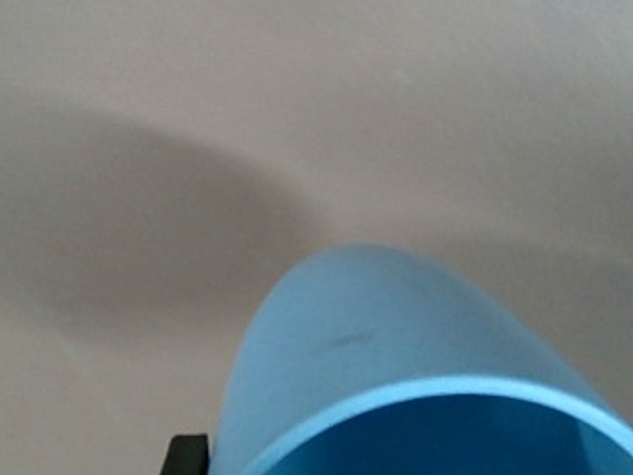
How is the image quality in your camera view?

Slightly soft and grainy, with dim lighting and soft shadows.

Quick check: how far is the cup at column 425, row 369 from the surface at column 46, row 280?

Roughly 7.6 in.

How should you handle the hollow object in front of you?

Grip it gently but securely by its side wall or rim, without squeezing hard enough to deform it or letting it tip.

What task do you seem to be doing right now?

I seem to be picking up or moving a blue, cup-like object over a plain, pale surface.

